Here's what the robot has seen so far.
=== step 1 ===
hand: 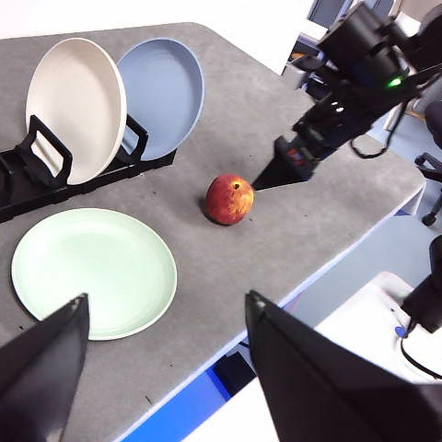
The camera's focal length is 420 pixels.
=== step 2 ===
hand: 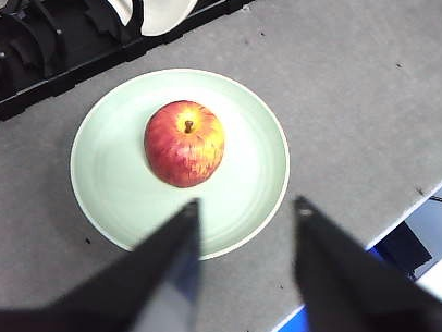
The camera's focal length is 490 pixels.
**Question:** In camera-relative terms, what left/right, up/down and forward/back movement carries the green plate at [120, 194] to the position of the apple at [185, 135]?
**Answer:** Right by 0.063 metres, up by 0.055 metres, back by 0.030 metres.

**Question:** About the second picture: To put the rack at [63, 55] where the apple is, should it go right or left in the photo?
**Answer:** Right.

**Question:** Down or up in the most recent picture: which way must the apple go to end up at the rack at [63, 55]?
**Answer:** Up.

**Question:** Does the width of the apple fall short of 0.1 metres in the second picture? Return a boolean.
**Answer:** True

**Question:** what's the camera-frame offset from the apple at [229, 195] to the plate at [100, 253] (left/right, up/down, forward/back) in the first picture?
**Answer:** Left by 0.180 metres, down by 0.081 metres, back by 0.066 metres.

